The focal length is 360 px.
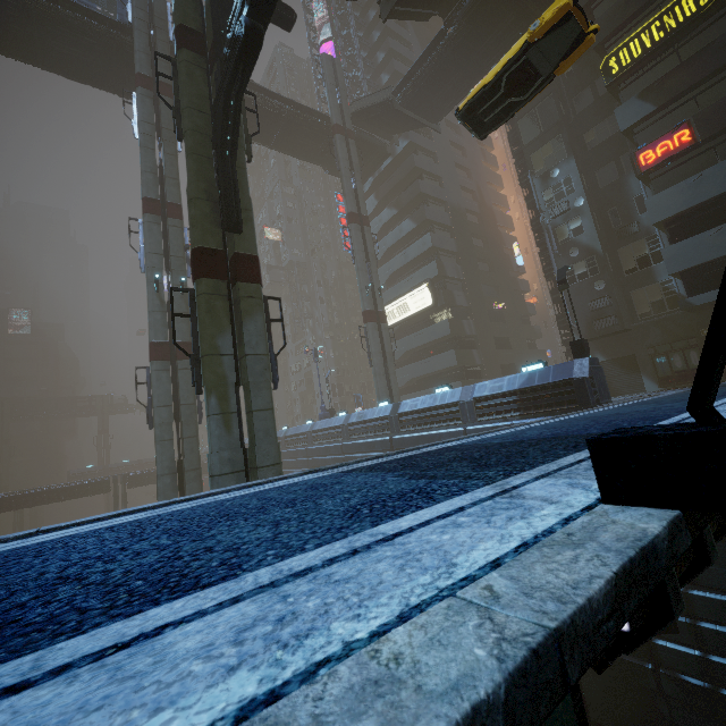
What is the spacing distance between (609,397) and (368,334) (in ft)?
58.5

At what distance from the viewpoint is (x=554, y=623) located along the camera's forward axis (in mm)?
778

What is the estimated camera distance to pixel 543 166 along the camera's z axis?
2645 centimetres

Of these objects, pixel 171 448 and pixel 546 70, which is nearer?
pixel 546 70

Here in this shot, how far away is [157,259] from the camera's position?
69.7ft

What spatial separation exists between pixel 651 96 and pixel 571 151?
16.7ft

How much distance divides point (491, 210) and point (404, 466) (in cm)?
4732

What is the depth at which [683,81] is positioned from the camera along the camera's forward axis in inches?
746

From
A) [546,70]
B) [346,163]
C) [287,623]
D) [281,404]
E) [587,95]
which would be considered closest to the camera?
[287,623]

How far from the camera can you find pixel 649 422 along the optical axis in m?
4.79

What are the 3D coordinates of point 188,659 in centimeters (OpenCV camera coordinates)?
(-44, 74, 91)

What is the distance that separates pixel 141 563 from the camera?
6.19 ft

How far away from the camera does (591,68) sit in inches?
986

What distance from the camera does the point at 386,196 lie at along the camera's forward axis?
136 feet

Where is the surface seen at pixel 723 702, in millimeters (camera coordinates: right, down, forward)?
(11069, 10442, 11156)

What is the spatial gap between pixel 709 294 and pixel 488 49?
22.7m

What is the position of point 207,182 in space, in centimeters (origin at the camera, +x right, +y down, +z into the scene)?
(-538, -625, 1253)

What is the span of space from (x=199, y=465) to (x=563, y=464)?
20728 millimetres

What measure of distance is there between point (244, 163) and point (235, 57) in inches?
126

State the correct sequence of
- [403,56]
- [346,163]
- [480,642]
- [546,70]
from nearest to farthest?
[480,642] → [546,70] → [346,163] → [403,56]

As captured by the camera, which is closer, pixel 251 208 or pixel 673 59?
pixel 251 208

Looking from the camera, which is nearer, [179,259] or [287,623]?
[287,623]

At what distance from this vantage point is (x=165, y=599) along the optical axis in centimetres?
133
